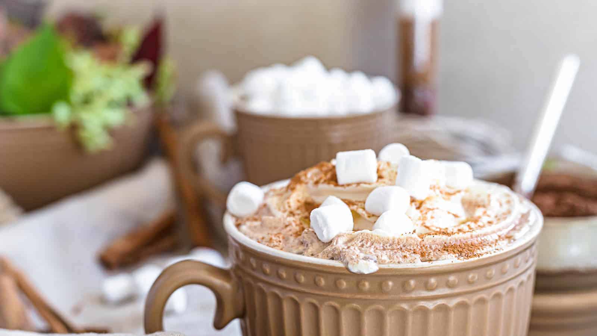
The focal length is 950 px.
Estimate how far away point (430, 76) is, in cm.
66.8
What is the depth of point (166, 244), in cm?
61.0
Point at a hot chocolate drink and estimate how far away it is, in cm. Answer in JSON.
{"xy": [391, 233], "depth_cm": 33.6}
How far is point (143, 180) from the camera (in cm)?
62.0
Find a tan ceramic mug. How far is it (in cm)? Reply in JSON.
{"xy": [286, 142], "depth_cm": 48.0}
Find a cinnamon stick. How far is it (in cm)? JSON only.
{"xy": [183, 184], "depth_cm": 62.4}
